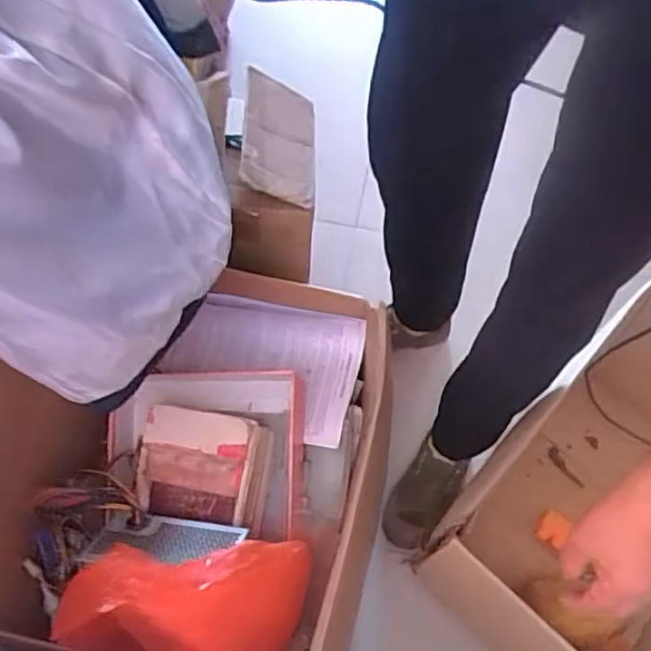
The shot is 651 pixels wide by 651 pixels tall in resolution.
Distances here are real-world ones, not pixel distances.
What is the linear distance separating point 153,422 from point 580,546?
0.51 m

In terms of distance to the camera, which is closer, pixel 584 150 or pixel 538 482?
pixel 584 150

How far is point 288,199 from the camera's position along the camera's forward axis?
0.88 metres

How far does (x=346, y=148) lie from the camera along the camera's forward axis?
133.2cm

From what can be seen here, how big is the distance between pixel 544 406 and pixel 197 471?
43.4 cm

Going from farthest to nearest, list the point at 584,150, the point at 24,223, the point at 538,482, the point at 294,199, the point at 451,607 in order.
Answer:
the point at 538,482
the point at 294,199
the point at 451,607
the point at 584,150
the point at 24,223

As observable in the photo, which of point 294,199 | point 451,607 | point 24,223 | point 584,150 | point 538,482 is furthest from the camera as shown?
point 538,482

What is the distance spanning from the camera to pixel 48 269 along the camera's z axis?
0.50 m

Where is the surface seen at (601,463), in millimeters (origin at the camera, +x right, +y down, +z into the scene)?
(459, 234, 1016)

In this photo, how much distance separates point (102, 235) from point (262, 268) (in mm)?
379

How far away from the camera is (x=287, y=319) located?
93.6 cm

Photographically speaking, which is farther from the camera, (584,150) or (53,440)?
(53,440)

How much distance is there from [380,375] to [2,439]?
416 mm

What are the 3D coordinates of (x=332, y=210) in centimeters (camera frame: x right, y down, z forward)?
(1.8, -20.8, 130.4)

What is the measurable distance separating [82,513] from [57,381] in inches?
10.65

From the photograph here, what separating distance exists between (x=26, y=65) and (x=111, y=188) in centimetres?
11.8

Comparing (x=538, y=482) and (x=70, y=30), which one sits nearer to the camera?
(x=70, y=30)

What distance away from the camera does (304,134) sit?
968 mm

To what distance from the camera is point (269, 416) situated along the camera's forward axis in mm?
825

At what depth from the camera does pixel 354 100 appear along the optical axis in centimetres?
132.0

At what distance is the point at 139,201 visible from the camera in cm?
58.2

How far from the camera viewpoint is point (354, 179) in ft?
4.40

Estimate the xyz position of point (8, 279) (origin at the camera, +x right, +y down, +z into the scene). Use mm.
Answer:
(-224, -27, 482)
